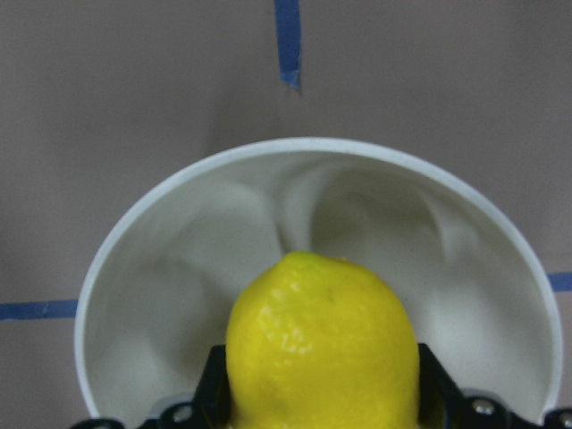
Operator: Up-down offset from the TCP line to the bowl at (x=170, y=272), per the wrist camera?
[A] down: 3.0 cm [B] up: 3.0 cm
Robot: [B]
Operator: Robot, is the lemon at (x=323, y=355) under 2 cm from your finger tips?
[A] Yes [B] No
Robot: [B]
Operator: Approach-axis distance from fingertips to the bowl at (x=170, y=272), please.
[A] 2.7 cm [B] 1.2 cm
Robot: [A]
